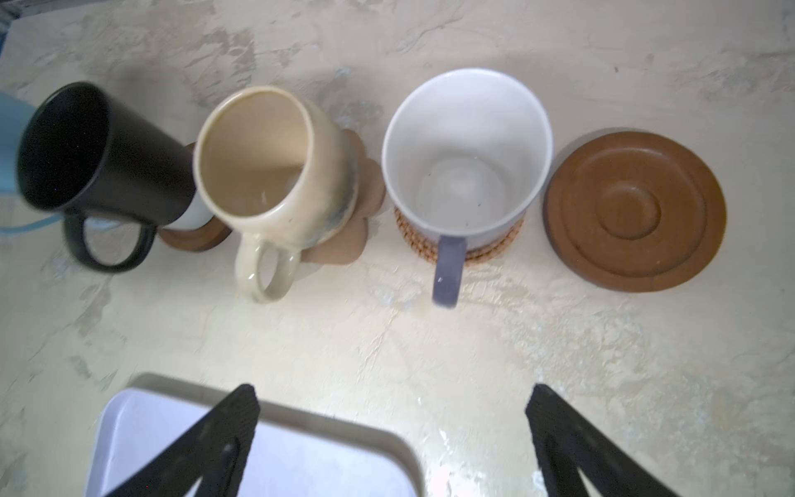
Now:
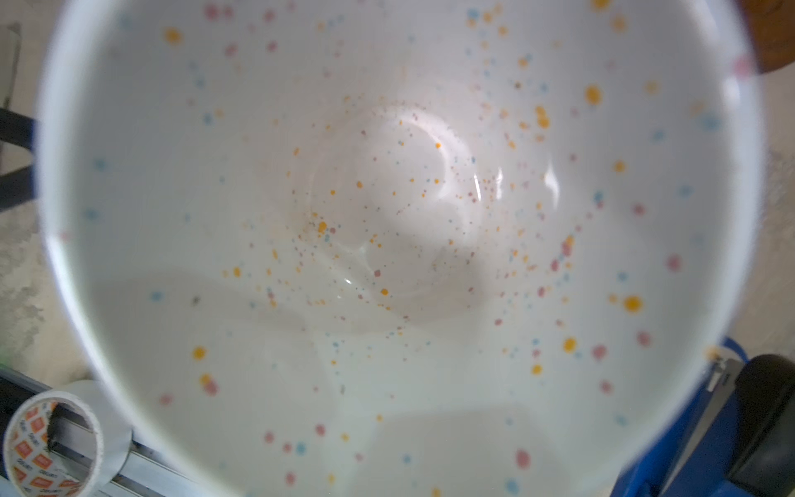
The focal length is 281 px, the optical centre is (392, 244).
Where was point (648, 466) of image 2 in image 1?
out of view
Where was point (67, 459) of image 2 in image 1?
out of view
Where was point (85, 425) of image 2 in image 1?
out of view
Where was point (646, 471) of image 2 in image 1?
out of view
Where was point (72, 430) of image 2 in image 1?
out of view
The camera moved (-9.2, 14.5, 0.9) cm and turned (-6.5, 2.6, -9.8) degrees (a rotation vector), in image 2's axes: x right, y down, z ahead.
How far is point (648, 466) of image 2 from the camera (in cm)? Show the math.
Same point in image 1: out of view, so can't triangulate
Estimated depth: about 17.8 cm
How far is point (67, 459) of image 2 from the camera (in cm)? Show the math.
Same point in image 1: out of view, so can't triangulate
Estimated depth: about 26.4 cm
